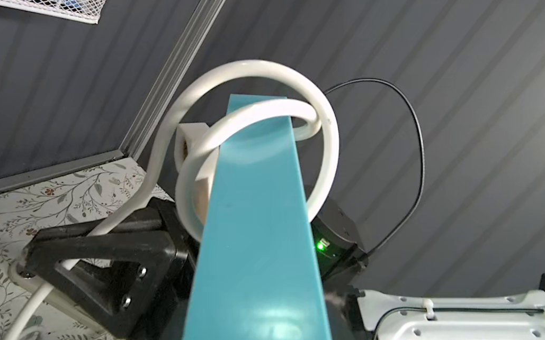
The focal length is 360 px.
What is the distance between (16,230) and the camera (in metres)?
0.529

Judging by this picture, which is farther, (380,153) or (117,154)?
(117,154)

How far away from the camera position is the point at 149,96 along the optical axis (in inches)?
31.52

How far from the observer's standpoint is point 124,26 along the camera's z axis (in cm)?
58.7

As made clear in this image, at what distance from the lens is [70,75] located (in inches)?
22.10

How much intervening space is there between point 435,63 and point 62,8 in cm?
58.8

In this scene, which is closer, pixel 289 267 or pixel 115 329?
pixel 289 267

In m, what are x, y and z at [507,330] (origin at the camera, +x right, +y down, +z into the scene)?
(0.185, 0.117, 0.313)

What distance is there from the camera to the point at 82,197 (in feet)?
2.144

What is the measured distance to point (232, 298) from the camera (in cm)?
8.0

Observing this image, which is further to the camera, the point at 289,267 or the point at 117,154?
the point at 117,154

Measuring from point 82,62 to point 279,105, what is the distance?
542 mm

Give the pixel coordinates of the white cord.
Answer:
(329,141)

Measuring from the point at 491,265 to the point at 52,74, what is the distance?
803 millimetres

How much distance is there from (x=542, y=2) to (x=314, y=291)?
2.309 ft

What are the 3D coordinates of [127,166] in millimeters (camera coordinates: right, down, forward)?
(-330, -9, 799)

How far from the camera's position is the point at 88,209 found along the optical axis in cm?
64.5

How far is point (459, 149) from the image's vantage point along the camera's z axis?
65.5 cm
